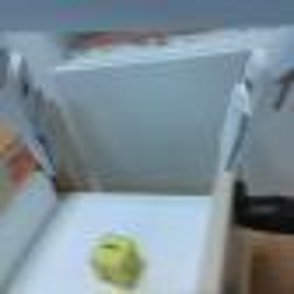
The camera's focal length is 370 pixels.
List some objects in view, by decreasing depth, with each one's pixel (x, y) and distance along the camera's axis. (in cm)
white board: [145, 117]; 51.2 cm
white board: [169, 232]; 39.2 cm
cardboard box: [15, 159]; 37.9 cm
black handle: [250, 211]; 33.1 cm
yellow cube: [113, 260]; 32.8 cm

